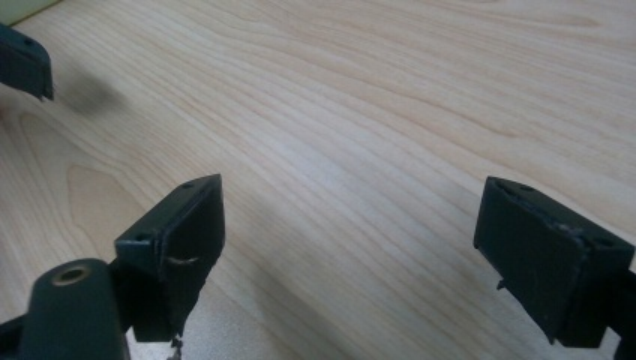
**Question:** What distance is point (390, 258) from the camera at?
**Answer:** 4.5 inches

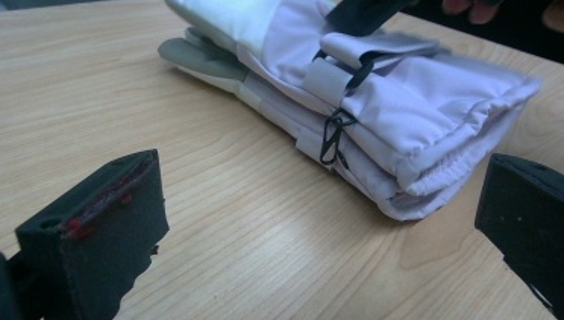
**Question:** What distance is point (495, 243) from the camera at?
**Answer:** 3.3 inches

